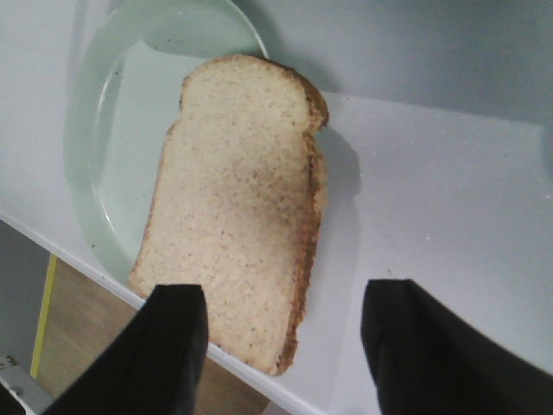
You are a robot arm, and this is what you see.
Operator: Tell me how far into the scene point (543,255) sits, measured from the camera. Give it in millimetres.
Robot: 165
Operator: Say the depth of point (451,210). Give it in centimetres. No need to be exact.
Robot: 18
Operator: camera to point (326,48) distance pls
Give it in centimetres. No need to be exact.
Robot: 22
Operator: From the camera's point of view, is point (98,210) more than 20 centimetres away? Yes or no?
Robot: Yes.
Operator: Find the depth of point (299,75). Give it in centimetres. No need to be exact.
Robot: 19
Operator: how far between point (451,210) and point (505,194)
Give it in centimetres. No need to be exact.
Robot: 2
